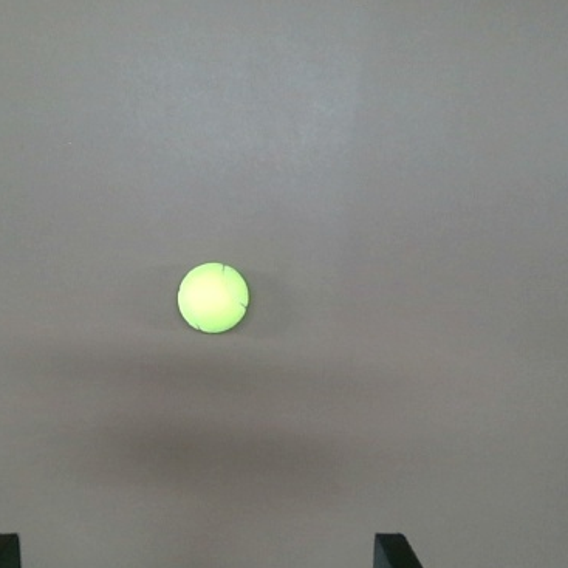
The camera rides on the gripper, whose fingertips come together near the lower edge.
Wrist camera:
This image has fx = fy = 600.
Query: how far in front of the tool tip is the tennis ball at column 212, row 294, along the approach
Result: Roughly 0.404 metres.
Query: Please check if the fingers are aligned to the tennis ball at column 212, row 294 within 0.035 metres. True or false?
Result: False.
